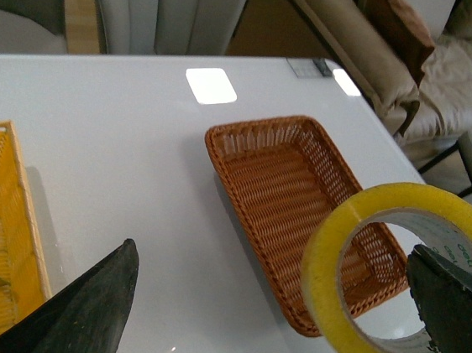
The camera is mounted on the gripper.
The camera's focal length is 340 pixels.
For this image, determine the depth of the tape.
Options: 4.1 in | 7.0 in
7.0 in
The gripper needs to line up with the tape; what side-to-side move does that take?
Options: right: 4.1 in | left: 4.1 in
right: 4.1 in
teleop check: sideways distance from claw to the yellow basket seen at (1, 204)?
Options: left: 12.0 in | right: 12.0 in
left: 12.0 in
Report the distance the yellow basket lies ahead of the fingertips along the gripper's heading.
Options: 21.5 in | 10.6 in | 43.5 in | 5.3 in
10.6 in
